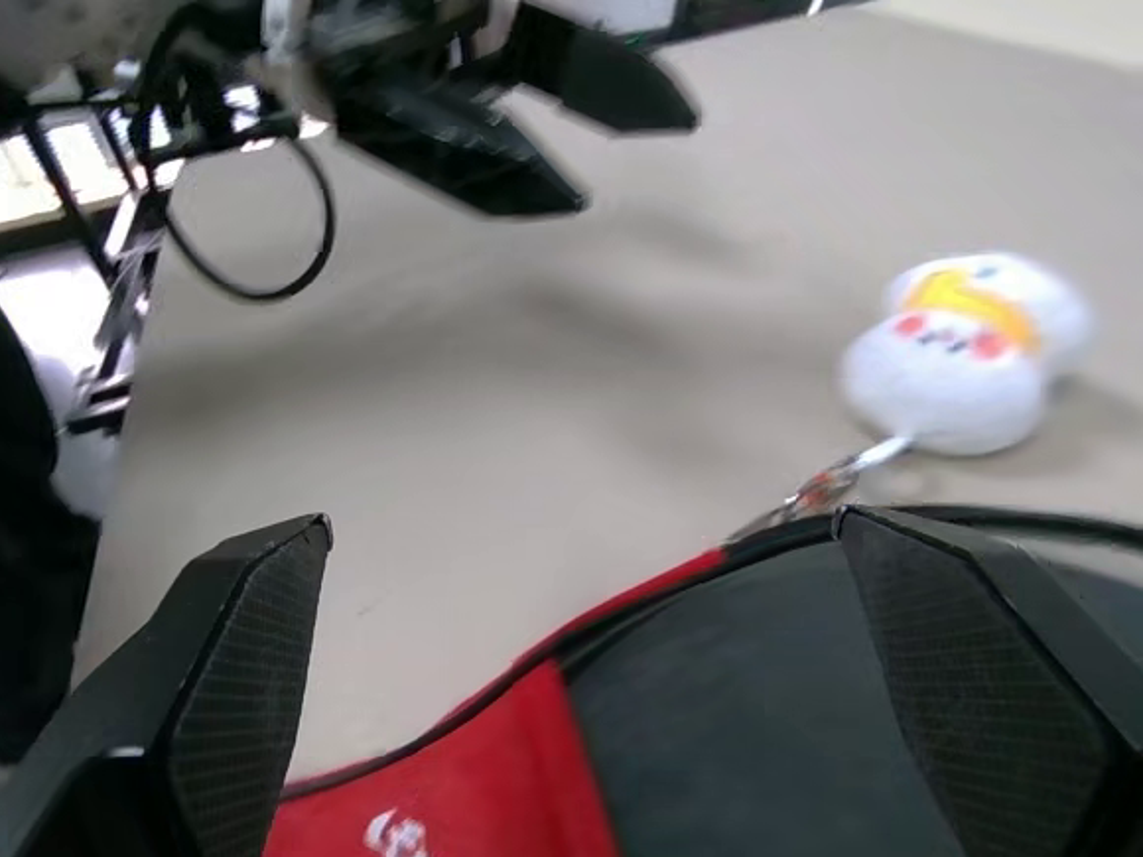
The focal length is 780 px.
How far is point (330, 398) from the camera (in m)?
0.304
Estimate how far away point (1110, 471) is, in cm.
22.2
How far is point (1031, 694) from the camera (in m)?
0.067
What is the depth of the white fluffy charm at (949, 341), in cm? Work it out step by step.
Real span: about 5.5 cm
Endpoints: (887, 304), (1045, 400)
Span in the image = sqrt((1045 - 887)^2 + (400 - 304)^2) = 185 px
Depth = focal length * real span / span in the image = 780 * 5.5 / 185 = 23.2 cm
